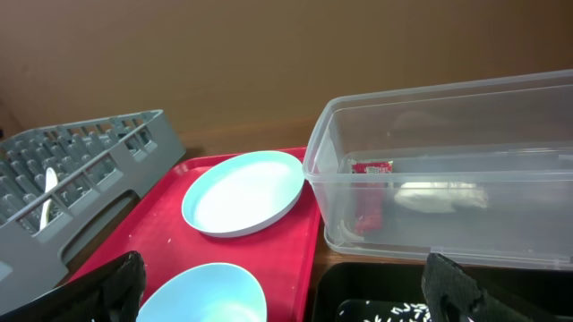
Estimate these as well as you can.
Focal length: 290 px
The distance from the camera to the surface at x=363, y=91 comes out to 57.0 centimetres.
The depth of the surface at x=437, y=291 is 8.6 centimetres.
Relative to the camera, the surface at x=413, y=63 sits at a depth of 52.1 centimetres.
